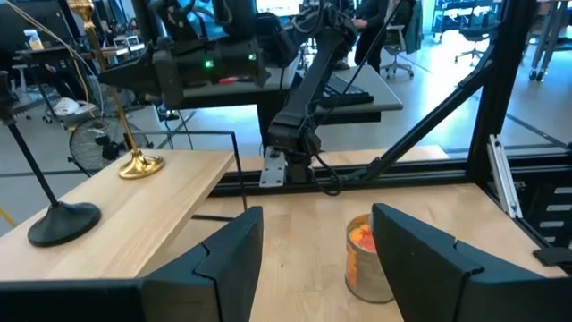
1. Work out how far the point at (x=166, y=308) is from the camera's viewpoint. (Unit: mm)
It's about 40 mm away.
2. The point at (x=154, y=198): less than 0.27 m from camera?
no
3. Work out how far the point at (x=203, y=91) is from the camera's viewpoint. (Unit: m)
The point at (x=203, y=91) sits about 0.864 m away.
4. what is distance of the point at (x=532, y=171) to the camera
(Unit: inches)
It's 22.4 in away.
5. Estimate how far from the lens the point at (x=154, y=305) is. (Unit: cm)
Looks like 3.8 cm.
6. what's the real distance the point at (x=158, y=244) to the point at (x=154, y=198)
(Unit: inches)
Somewhere around 3.7 in.
